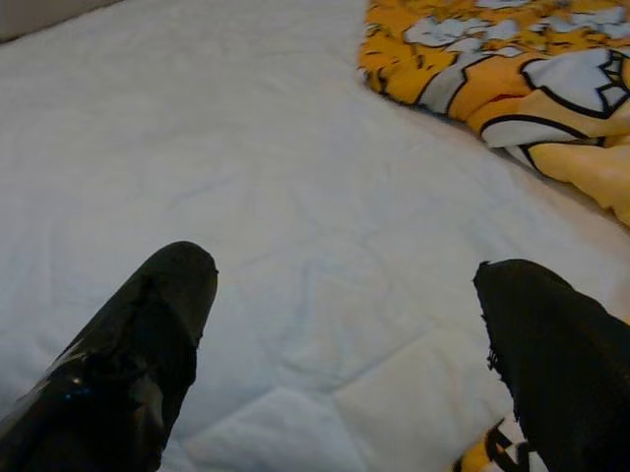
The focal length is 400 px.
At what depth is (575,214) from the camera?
32.6cm

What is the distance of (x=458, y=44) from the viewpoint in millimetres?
657

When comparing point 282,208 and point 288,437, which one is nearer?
point 288,437

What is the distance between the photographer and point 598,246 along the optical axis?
29.8cm

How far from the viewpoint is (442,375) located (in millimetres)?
242

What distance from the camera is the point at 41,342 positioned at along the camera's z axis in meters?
0.280

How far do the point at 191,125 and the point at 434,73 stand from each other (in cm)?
29.8

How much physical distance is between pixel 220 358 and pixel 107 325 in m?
0.210

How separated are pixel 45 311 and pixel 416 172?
334 millimetres

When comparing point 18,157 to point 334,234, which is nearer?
point 334,234

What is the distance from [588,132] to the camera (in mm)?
344

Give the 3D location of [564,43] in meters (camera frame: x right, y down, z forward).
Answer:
(0.400, -0.303, 0.634)

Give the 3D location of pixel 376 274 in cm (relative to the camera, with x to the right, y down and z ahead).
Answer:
(4.6, 3.1, 29.3)

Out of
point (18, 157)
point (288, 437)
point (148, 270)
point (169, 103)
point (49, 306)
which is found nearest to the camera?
point (148, 270)

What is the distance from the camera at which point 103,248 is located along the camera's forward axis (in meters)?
0.330

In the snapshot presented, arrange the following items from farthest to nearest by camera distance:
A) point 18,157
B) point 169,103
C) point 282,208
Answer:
point 169,103 → point 18,157 → point 282,208

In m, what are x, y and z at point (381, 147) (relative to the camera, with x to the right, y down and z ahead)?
(0.073, -0.093, 0.431)

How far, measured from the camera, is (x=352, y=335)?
26.4cm

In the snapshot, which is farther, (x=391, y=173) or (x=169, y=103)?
(x=169, y=103)

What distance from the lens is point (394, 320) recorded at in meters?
0.267

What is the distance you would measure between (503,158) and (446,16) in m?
0.528

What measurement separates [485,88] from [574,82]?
0.248ft

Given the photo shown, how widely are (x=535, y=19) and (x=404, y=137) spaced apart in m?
0.486
